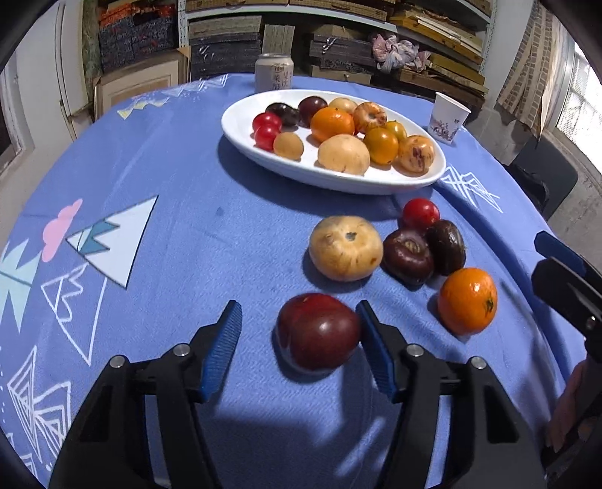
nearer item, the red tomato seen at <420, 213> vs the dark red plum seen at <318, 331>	dark red plum
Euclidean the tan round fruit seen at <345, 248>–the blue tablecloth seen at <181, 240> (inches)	4.5
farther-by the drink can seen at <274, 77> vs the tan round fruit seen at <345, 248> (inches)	6.6
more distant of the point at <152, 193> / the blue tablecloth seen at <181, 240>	point at <152, 193>
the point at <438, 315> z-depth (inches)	5.2
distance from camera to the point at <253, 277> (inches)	5.5
